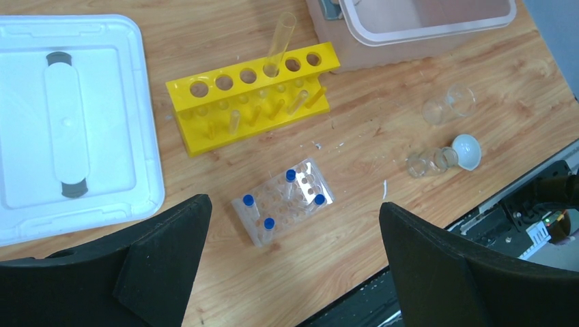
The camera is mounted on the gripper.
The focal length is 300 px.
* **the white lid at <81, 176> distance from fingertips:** 36.6 cm
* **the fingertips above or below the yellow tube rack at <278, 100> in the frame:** below
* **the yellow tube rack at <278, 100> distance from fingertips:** 33.4 cm
